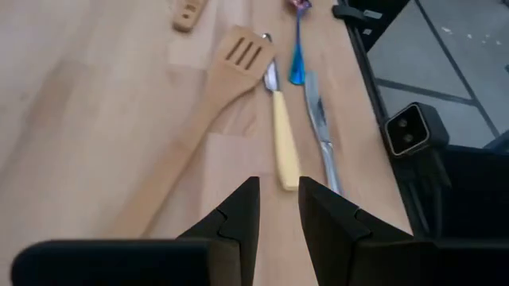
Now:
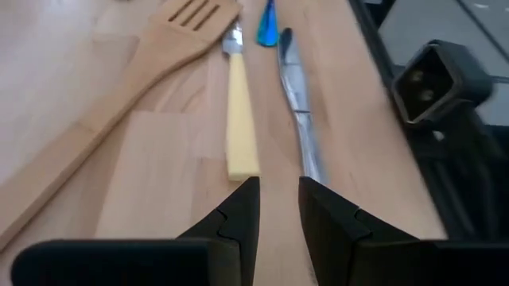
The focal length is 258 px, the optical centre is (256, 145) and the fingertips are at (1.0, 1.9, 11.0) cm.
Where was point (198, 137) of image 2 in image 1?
[257, 156]
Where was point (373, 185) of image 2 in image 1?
[370, 197]
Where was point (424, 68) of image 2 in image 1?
[407, 119]
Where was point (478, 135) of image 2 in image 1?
[438, 170]
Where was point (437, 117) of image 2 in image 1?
[413, 153]
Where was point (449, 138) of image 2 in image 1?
[419, 168]
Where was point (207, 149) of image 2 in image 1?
[264, 166]
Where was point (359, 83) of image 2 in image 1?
[361, 121]
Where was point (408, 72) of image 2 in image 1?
[397, 119]
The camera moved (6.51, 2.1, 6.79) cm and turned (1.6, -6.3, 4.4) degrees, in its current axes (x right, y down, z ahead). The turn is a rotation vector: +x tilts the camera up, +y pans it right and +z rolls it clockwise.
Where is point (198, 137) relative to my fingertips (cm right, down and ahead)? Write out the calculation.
Match in image 1: (257, 156)
Lens distortion: small
With the camera's turn undone = (257, 156) rotated by (-1.6, 6.3, -4.4) degrees = (287, 162)
Shift in x = 287 - 198 = 89 px
Pixels from centre = 287 - 256 = 31 px
Depth = (focal length · move right - pixels from centre · move ahead) / shift = (258 · 6.51 - 31 · 6.79) / 89 = (1679.58 - 210.49) / 89 = 1469.09 / 89 = 16.5 cm
Right of the camera = (x - centre x) · depth / focal length = (198 - 256) · 16.5 / 258 = -3.7 cm
Down from the camera = (y - centre y) · depth / focal length = (137 - 145) · 16.5 / 258 = -0.5 cm
Offset = (right, down, depth) - fingertips = (-3.7, -0.5, 16.5) - (1.0, 1.9, 11.0) = (-4.7, -2.4, 5.5) cm
Is that point where the fingertips would close? no
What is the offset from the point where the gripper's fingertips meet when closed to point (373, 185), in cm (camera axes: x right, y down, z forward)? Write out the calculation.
Match in image 1: (370, 197)
Lens distortion: small
With the camera's turn undone = (370, 197) rotated by (-1.6, 6.3, -4.4) degrees = (411, 197)
Shift in x = 411 - 373 = 38 px
Pixels from centre = 411 - 256 = 155 px
Depth = (focal length · move right - pixels from centre · move ahead) / shift = (258 · 6.51 - 155 · 6.79) / 38 = (1679.58 - 1052.45) / 38 = 627.13 / 38 = 16.5 cm
Right of the camera = (x - centre x) · depth / focal length = (373 - 256) · 16.5 / 258 = 7.5 cm
Down from the camera = (y - centre y) · depth / focal length = (185 - 145) · 16.5 / 258 = 2.6 cm
Offset = (right, down, depth) - fingertips = (7.5, 2.6, 16.5) - (1.0, 1.9, 11.0) = (6.5, 0.7, 5.5) cm
Is that point where the fingertips would close? no
